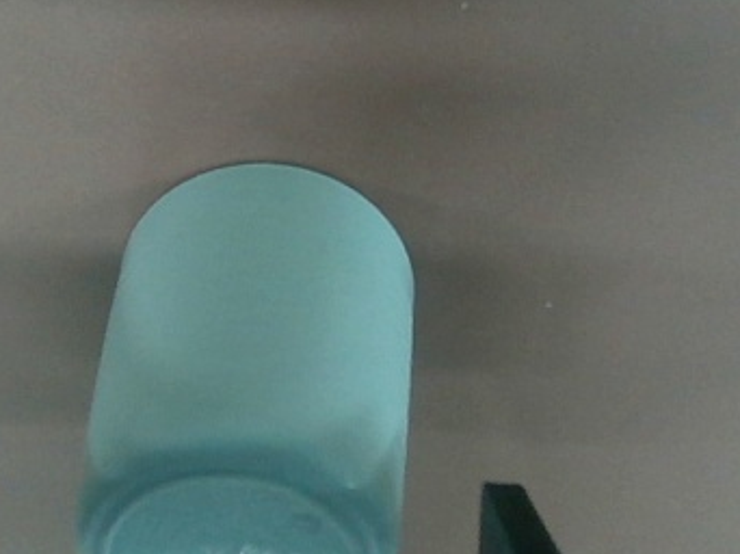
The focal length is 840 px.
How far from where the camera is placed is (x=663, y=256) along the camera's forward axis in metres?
0.208

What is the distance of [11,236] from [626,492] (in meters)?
0.182

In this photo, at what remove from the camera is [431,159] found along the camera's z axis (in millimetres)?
193

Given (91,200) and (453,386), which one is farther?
(453,386)

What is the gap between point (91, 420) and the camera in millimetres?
154

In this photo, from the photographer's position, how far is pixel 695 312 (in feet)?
0.712

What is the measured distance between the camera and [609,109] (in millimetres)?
188

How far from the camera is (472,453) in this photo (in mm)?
241

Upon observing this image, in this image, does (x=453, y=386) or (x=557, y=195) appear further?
(x=453, y=386)

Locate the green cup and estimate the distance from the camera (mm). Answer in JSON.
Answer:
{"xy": [252, 414], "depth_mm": 135}

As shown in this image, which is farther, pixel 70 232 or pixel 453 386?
pixel 453 386

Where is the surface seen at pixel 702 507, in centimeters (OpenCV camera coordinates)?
(9.4, 6.5, 25.3)

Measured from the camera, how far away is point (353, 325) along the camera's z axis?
0.541 feet

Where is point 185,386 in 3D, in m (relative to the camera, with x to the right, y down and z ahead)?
(-0.031, 0.018, 0.140)

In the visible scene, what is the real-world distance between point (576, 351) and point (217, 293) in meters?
0.105

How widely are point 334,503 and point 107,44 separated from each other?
109 mm

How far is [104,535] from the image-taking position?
139 mm

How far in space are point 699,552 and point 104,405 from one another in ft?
0.629
